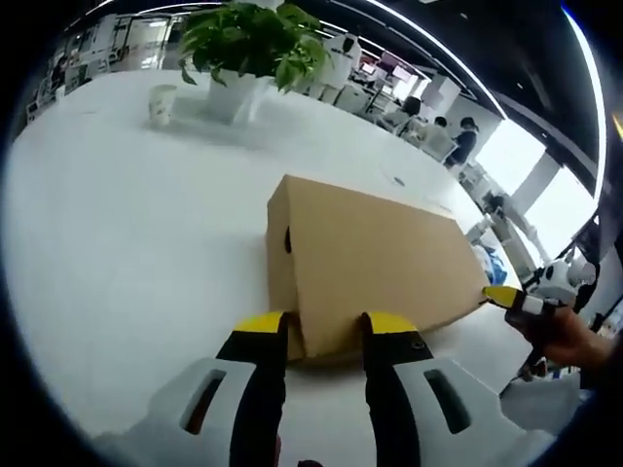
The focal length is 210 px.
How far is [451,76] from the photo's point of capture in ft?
13.11

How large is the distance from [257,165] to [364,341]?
321mm

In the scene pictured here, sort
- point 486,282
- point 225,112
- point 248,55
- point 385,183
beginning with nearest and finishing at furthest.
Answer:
point 486,282 < point 248,55 < point 225,112 < point 385,183

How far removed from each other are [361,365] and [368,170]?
44.1cm

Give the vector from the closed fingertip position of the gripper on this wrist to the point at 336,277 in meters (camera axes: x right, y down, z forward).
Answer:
(0.013, -0.017, 0.004)

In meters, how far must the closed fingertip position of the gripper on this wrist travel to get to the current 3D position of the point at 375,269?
0.05

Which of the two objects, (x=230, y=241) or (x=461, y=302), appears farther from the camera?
(x=230, y=241)

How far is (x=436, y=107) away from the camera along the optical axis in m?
3.08

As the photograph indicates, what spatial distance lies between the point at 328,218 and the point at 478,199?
16.740ft

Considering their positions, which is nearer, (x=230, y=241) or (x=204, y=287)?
(x=204, y=287)

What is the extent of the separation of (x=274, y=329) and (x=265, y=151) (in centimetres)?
35.7

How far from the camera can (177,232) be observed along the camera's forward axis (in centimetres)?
19.6

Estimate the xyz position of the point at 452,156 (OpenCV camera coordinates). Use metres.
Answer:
(2.196, -1.156, 2.781)

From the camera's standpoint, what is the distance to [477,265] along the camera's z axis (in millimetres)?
230

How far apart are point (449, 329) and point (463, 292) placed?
0.435 ft

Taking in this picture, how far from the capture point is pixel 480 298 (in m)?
0.19

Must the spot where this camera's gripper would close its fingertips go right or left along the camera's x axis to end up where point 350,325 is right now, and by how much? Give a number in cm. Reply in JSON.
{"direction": "right", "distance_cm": 2.1}

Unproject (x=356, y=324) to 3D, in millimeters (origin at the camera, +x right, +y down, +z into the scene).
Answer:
(22, 60, 113)

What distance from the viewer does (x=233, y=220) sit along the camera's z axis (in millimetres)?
241

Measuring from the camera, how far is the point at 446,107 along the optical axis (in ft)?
15.73

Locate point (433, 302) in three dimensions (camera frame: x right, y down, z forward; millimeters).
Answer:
(98, 66, 149)

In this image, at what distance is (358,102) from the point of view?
2696 mm

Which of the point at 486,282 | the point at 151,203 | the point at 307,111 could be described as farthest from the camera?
the point at 307,111

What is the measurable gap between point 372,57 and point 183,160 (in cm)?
652.2

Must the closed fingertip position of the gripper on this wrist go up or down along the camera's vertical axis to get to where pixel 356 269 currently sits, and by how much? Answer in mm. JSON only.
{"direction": "up", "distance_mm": 21}

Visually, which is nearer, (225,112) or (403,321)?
(403,321)

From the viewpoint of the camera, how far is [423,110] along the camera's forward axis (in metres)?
3.14
